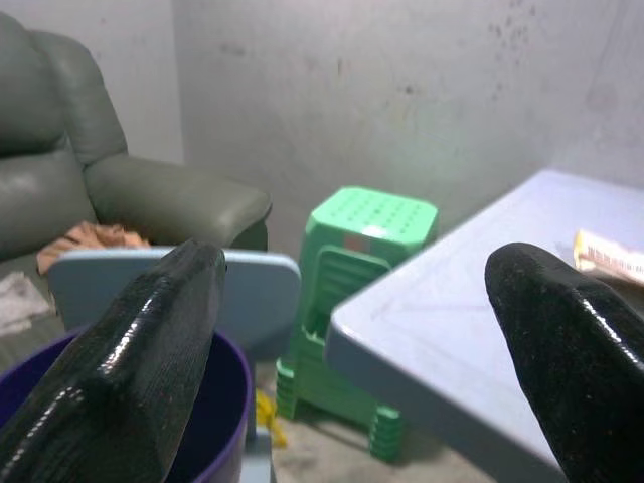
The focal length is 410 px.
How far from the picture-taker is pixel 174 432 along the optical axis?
0.072m

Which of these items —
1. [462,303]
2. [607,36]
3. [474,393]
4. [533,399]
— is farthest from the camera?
[607,36]

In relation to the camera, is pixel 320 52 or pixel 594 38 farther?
pixel 320 52

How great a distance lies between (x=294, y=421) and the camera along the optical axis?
108.8cm

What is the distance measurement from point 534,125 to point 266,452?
840 millimetres

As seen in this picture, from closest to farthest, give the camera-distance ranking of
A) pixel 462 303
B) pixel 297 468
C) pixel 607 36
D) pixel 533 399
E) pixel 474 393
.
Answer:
pixel 533 399
pixel 474 393
pixel 462 303
pixel 607 36
pixel 297 468

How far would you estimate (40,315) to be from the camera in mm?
806

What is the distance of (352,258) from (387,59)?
20.13 inches

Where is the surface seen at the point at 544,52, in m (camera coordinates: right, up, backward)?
(0.460, 0.380, -0.834)

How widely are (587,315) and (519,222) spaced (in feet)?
1.791

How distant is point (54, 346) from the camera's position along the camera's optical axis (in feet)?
1.585

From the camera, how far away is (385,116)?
1048 millimetres

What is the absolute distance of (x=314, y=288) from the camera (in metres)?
0.908

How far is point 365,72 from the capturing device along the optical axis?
3.439ft

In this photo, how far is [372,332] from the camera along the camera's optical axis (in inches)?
11.91

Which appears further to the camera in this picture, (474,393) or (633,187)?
(633,187)

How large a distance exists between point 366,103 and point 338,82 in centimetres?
10.5

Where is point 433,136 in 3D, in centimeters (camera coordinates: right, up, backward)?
(27.2, 24.6, -99.0)

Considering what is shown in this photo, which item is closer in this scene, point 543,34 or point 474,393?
point 474,393

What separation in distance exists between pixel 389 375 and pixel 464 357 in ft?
0.185

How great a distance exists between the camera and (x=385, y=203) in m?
0.958

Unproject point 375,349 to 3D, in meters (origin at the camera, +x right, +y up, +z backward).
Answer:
(0.038, -0.079, -0.287)

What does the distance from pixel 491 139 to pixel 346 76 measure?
41.3 centimetres
